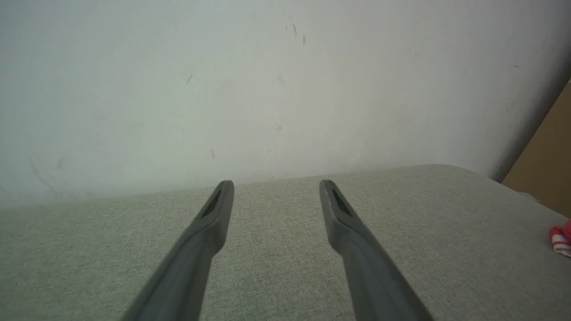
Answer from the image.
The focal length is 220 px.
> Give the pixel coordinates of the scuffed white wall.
267,89
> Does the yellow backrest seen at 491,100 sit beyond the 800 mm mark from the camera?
I can't find the yellow backrest in this picture.
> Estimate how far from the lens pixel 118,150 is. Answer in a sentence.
It's 348 mm away.
